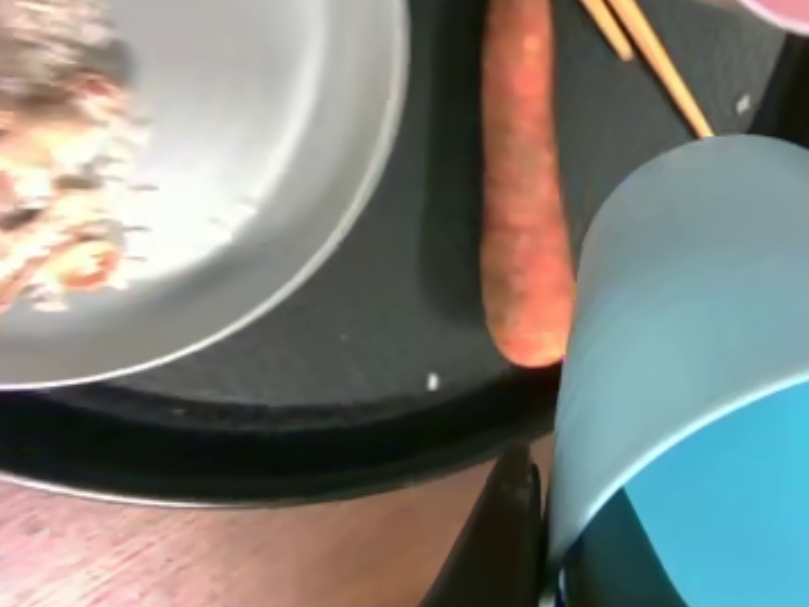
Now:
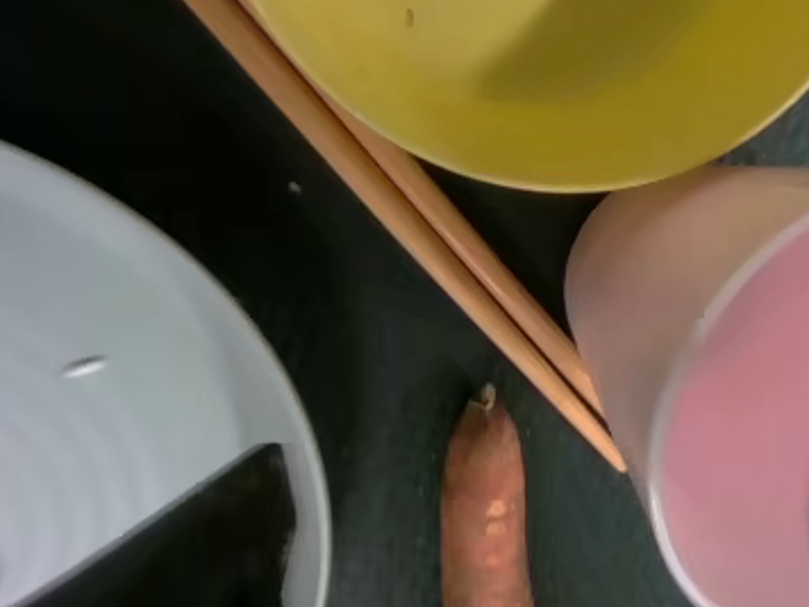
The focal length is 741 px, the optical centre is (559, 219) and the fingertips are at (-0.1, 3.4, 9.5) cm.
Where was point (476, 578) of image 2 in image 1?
[513, 101]
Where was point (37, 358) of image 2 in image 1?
out of view
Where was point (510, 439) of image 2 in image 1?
out of view
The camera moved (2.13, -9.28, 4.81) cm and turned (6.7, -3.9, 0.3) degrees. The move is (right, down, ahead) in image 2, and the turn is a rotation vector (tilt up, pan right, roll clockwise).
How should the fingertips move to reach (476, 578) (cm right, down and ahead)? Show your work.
Same point in image 1: (513, 101)
Lens distortion: small
Without the rotation = (513, 101) rotated by (-6.7, 3.9, -0.3) degrees = (563, 189)
Shift in y = 189 − 578 = -389 px
Pixels from centre = 189 − 219 = -30 px
Depth = (focal length × move down − pixels from centre × move ahead) / shift = (741 × (-9.28) − (-30) × 4.81) / (-389) = (-6876.48 − (-144.3)) / (-389) = -6732.18 / (-389) = 17.3 cm
Right of the camera = (x − centre x) × depth / focal length = (476 − 559) × 17.3 / 741 = -1.9 cm
Down from the camera = (y − centre y) × depth / focal length = (578 − 219) × 17.3 / 741 = 8.4 cm
From the fingertips = (right, down, depth) − fingertips = (-1.9, 8.4, 17.3) − (-0.1, 3.4, 9.5) = (-1.8, 5.0, 7.8) cm
Is that point where the fingertips would close? no
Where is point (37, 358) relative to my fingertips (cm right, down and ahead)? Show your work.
Same point in image 1: out of view, so can't triangulate
Depth ≈ 15.3 cm
Right of the camera = (x − centre x) × depth / focal length = (37 − 559) × 15.3 / 741 = -10.8 cm
Down from the camera = (y − centre y) × depth / focal length = (358 − 219) × 15.3 / 741 = 2.9 cm
From the fingertips = (right, down, depth) − fingertips = (-10.8, 2.9, 15.3) − (-0.1, 3.4, 9.5) = (-10.7, -0.5, 5.8) cm
Is that point where the fingertips would close? no
